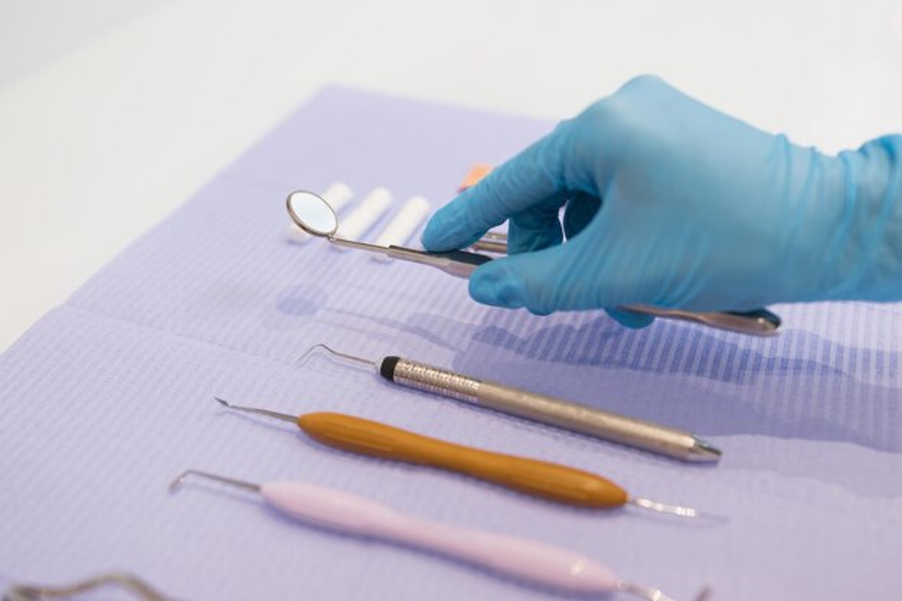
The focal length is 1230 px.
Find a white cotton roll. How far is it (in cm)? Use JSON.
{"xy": [333, 201], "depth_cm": 49.1}
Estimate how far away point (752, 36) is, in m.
0.618
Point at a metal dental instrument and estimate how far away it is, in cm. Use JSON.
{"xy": [467, 463], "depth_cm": 37.0}
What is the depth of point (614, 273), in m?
0.382
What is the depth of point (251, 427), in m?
0.392
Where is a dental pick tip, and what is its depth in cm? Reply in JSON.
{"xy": [257, 411], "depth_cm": 39.1}
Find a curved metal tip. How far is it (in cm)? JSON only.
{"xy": [675, 509], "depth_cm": 36.1}
